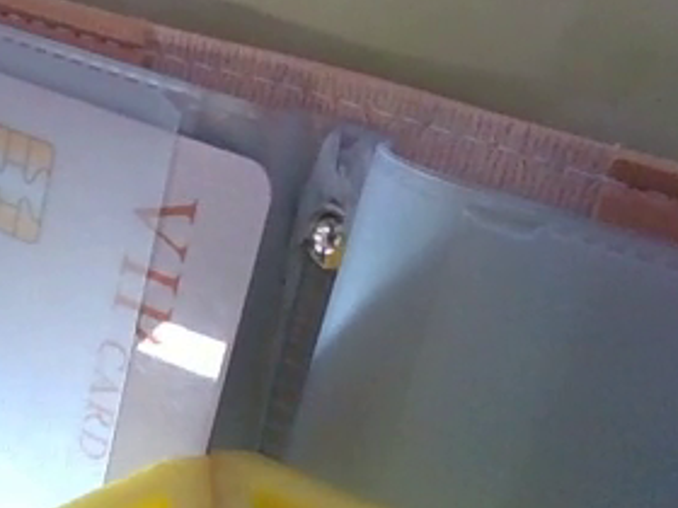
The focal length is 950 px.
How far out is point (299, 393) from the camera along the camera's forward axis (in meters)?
0.099

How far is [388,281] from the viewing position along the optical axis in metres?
0.091

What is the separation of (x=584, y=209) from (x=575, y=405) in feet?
0.058

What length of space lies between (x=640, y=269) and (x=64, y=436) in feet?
0.206

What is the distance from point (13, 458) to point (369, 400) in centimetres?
4.4

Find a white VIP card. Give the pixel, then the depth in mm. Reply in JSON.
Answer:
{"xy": [20, 279], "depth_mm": 102}

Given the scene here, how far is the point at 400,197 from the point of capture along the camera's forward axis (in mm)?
89

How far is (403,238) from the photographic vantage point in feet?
0.295

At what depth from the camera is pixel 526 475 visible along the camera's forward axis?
93 millimetres

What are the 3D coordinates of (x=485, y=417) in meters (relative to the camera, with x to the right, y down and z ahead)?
(0.013, 0.015, 0.093)

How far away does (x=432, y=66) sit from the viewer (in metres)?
0.089

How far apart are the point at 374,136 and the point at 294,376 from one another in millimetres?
26

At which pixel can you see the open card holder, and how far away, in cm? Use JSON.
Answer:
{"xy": [621, 443], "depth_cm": 9.0}

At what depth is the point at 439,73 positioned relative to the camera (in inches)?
3.52

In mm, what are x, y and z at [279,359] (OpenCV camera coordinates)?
(-6, 11, 99)

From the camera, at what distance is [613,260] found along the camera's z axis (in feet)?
0.280
